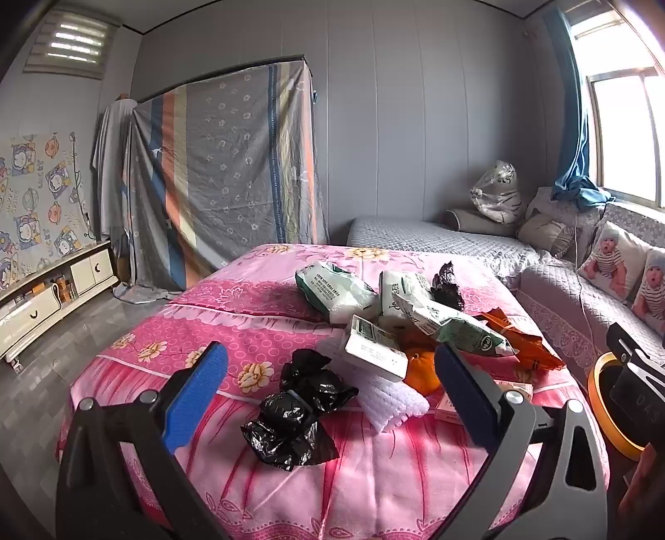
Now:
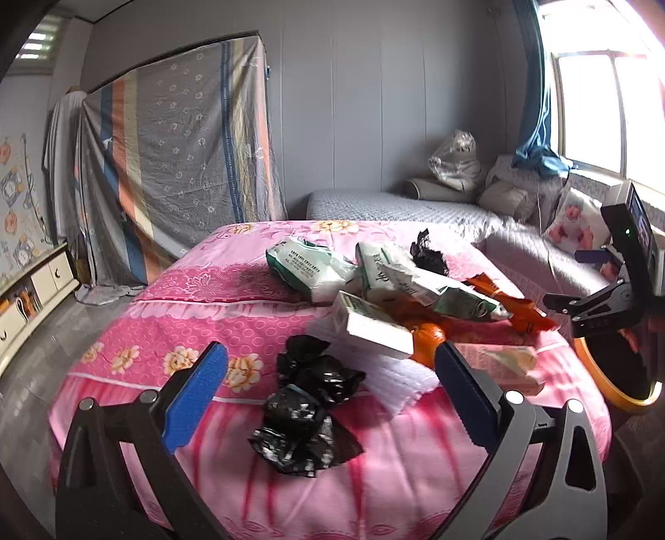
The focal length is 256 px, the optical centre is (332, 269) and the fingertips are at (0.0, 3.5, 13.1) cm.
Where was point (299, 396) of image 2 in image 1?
[294, 400]
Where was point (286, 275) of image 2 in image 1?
[310, 296]
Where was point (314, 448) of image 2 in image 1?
[296, 446]
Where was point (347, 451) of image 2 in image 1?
[324, 454]
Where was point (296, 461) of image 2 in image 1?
[278, 454]
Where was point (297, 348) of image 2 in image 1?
[301, 360]
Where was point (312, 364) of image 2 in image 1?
[312, 375]
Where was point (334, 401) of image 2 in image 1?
[324, 410]
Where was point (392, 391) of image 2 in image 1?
[380, 410]
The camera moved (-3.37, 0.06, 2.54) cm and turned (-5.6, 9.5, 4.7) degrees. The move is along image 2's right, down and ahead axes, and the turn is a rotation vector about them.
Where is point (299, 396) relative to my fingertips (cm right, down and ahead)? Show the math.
In image 1: (294, 400)
Lens distortion: large, but it has little effect on this depth
Without the rotation = (294, 400) rotated by (5.6, -9.5, -4.7) degrees = (262, 378)
Parallax in x = 262 - 299 = -37 px
Pixels from centre = 262 - 332 = -70 px
Depth = (focal length × move right - pixels from centre × move ahead) / parallax = (256 × (-3.37) - (-70) × 2.54) / (-37) = (-862.72 - (-177.8)) / (-37) = -684.92 / (-37) = 18.5 cm
Right of the camera ≈ -2.6 cm
Down from the camera ≈ 10.1 cm
Offset = (right, down, depth) - fingertips = (-2.6, 10.1, 18.5) - (0.0, 3.5, 13.1) = (-2.6, 6.6, 5.4) cm
Would the fingertips close on that exact spot? no
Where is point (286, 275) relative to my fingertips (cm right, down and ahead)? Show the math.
In image 1: (310, 296)
Lens distortion: small
Without the rotation = (310, 296) rotated by (5.6, -9.5, -4.7) degrees = (268, 275)
Parallax in x = 268 - 286 = -18 px
Pixels from centre = 268 - 332 = -64 px
Depth = (focal length × move right - pixels from centre × move ahead) / parallax = (256 × (-3.37) - (-64) × 2.54) / (-18) = (-862.72 - (-162.56)) / (-18) = -700.16 / (-18) = 38.9 cm
Right of the camera ≈ -7.1 cm
Down from the camera ≈ 0.8 cm
Offset = (right, down, depth) - fingertips = (-7.1, 0.8, 38.9) - (0.0, 3.5, 13.1) = (-7.1, -2.7, 25.8) cm
Would the fingertips close on that exact spot? no
